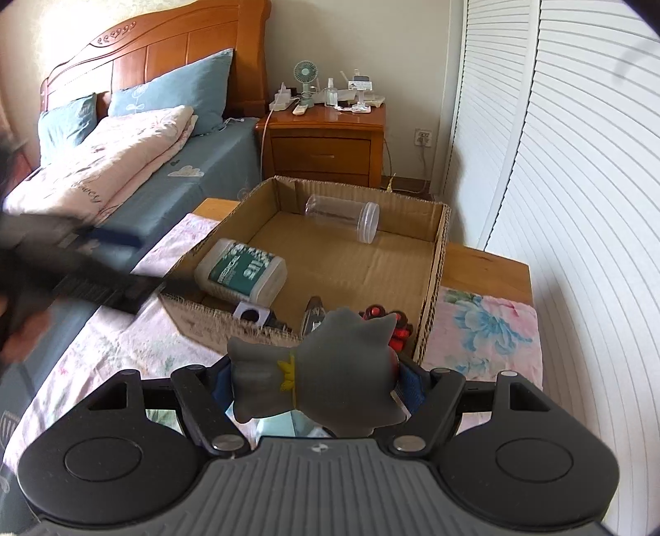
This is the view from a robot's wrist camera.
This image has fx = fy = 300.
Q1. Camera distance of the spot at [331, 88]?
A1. 41.0in

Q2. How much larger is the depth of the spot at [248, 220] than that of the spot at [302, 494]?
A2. 13.8in

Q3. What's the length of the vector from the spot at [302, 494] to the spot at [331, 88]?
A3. 50.7in

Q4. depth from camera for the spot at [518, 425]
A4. 2.2in

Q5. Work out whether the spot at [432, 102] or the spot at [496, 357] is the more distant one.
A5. The spot at [432, 102]

